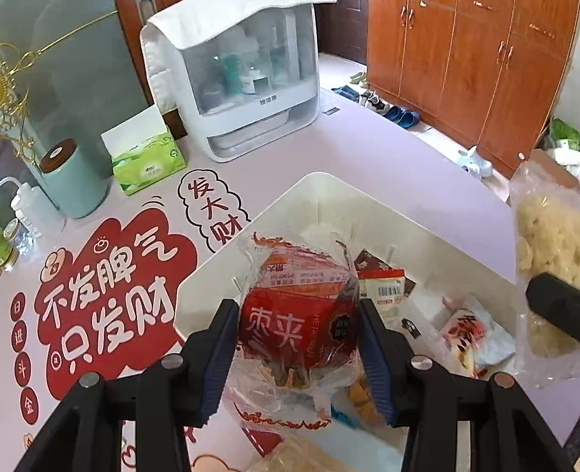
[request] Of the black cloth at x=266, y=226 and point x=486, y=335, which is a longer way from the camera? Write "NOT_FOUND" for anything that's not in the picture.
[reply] NOT_FOUND
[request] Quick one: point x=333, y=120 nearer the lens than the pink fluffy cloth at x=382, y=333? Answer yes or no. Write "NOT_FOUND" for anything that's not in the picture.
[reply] NOT_FOUND
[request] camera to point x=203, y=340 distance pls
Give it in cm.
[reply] Its depth is about 8.8 cm.
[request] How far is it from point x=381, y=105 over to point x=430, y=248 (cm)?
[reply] Around 188.1 cm.
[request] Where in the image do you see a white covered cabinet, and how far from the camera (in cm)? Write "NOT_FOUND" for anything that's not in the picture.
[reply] x=243, y=69, 40.3 cm
